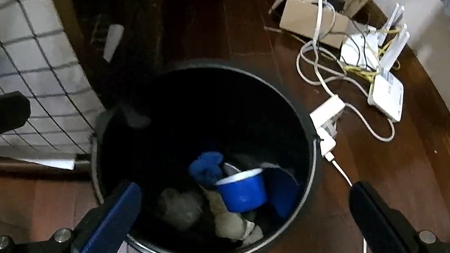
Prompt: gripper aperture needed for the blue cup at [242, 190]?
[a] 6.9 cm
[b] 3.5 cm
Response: a

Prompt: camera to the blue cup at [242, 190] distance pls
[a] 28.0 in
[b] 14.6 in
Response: b

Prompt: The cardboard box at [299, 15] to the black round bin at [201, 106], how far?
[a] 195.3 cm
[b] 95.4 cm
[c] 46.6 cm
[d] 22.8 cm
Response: c

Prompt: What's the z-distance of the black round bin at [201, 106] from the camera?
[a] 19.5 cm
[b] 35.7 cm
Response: b

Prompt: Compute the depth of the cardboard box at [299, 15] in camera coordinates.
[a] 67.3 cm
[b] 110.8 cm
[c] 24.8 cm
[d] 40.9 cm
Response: a

